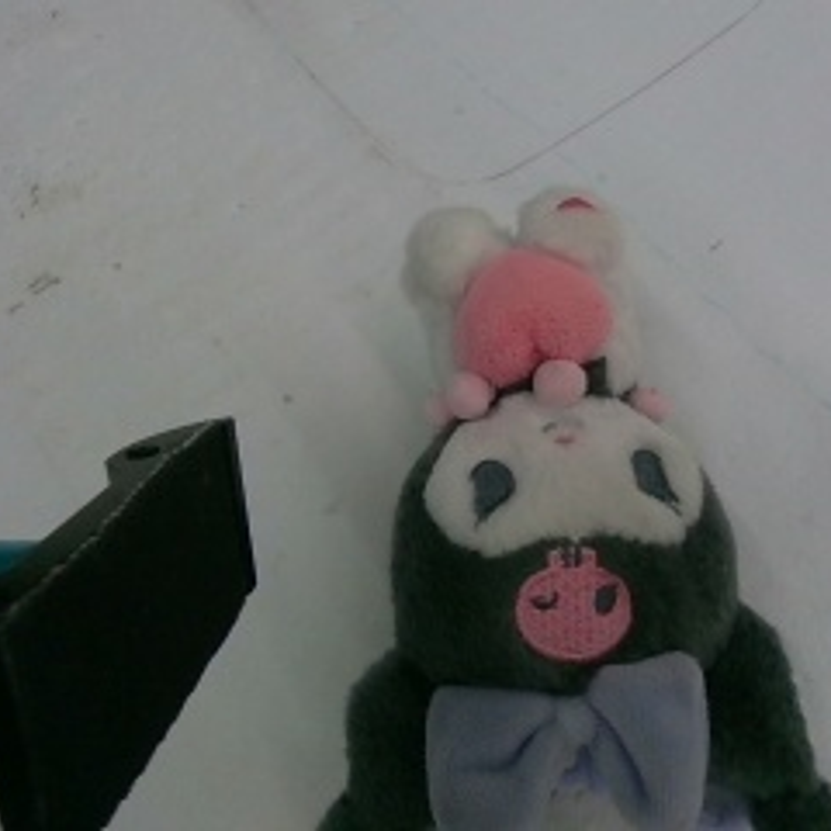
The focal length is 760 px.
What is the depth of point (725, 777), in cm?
13.2
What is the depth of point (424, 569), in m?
0.129
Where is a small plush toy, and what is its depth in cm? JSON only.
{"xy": [576, 701], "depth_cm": 12.1}
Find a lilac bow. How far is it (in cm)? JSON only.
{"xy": [510, 735], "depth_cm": 12.0}
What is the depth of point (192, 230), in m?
0.215
